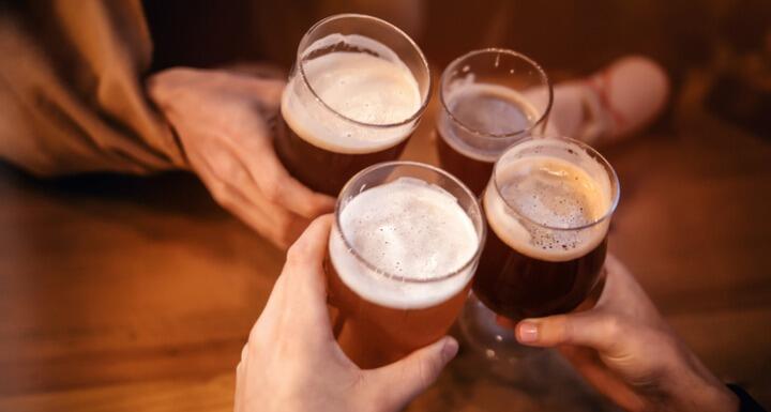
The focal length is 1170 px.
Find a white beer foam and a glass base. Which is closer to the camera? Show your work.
White beer foam: pixel (405, 244), depth ~ 54.6 cm
Glass base: pixel (514, 354), depth ~ 64.4 cm
Depths: 54.6 < 64.4
Closer to the camera: white beer foam
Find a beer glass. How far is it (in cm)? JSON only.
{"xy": [540, 238], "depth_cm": 54.6}
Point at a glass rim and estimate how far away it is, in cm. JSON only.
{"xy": [432, 169], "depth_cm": 55.8}
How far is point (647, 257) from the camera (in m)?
0.732
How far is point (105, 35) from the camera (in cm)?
65.5
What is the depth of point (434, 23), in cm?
87.9
